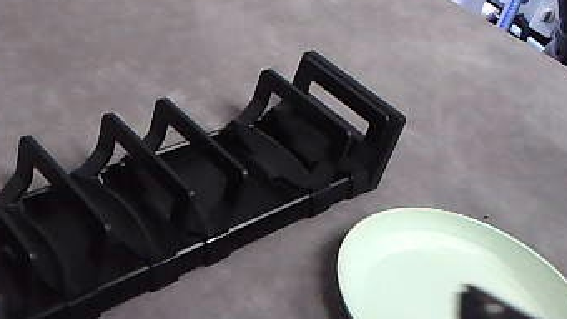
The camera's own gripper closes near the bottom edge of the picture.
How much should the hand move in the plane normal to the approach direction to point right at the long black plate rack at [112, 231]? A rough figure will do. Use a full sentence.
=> The sideways and vertical offset from the gripper's axis to the long black plate rack at [112, 231] is 73 millimeters left and 130 millimeters down.
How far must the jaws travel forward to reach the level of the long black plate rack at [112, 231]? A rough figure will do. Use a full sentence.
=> Along the tool axis, the long black plate rack sits beyond the tool tip by 304 millimeters.
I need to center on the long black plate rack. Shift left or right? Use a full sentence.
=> In the photo, the long black plate rack is found to the left of the gripper.
